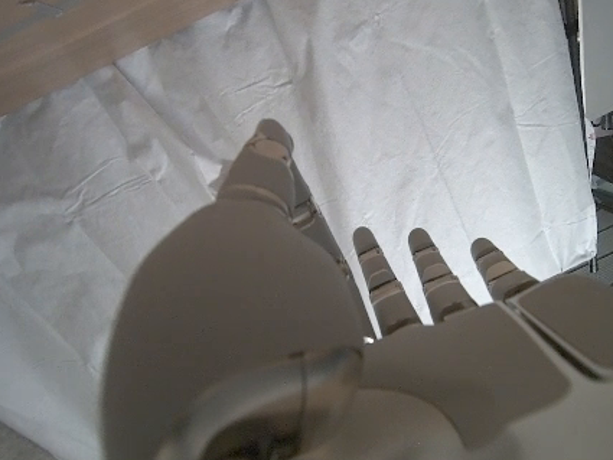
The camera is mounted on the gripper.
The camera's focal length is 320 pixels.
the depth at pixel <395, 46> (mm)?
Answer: 584 mm
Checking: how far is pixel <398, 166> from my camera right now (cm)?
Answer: 64.5 cm
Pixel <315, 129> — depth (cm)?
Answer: 63.9 cm
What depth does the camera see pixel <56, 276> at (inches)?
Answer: 28.9 in
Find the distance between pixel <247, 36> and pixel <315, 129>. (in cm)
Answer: 18.2 cm
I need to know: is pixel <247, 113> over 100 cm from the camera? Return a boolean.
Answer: False
